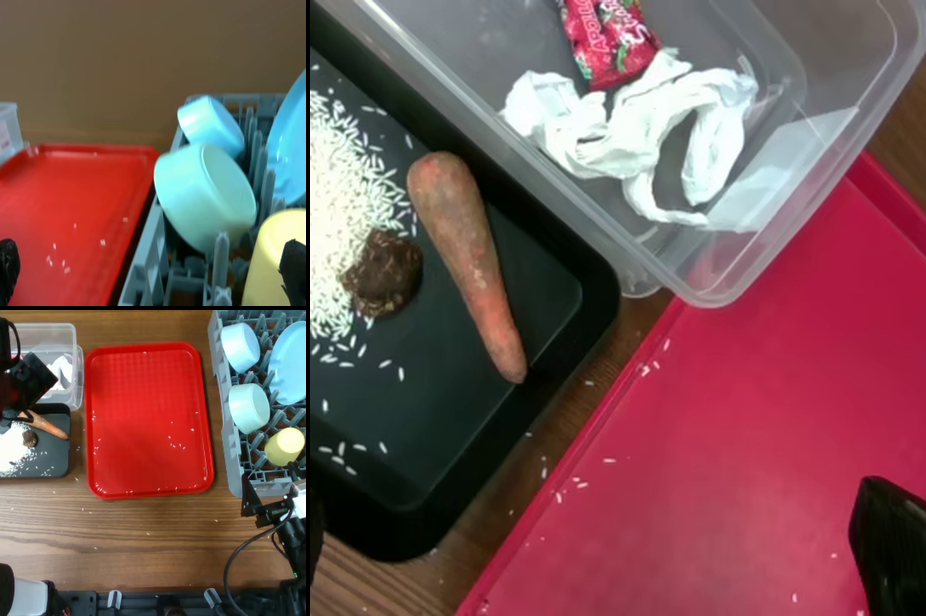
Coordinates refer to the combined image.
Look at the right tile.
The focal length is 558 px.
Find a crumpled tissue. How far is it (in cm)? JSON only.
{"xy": [637, 120], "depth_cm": 30.0}
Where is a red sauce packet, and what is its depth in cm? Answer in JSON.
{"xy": [606, 34], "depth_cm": 30.6}
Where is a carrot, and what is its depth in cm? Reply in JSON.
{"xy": [469, 257], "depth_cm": 28.0}
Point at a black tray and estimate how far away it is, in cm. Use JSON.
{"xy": [533, 360], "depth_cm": 32.1}
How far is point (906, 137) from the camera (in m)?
0.384
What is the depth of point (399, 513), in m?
0.304
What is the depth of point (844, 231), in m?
0.371
